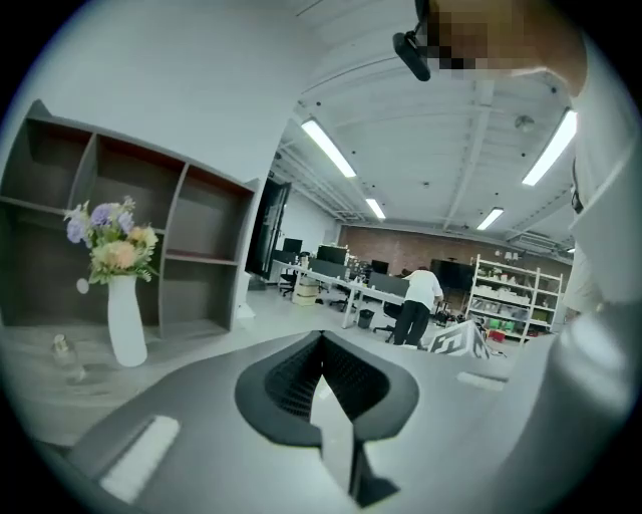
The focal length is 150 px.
What's the distance from my viewpoint to the surface at (443, 207)? [meters]
Answer: Measured from the camera, the surface at (443, 207) is 2.96 metres away.
What's the distance from my viewpoint to the surface at (255, 268)? [meters]
Answer: Measured from the camera, the surface at (255, 268) is 3.51 metres away.
What's the distance from my viewpoint to the surface at (233, 243)? [meters]
Answer: Measured from the camera, the surface at (233, 243) is 0.55 metres away.
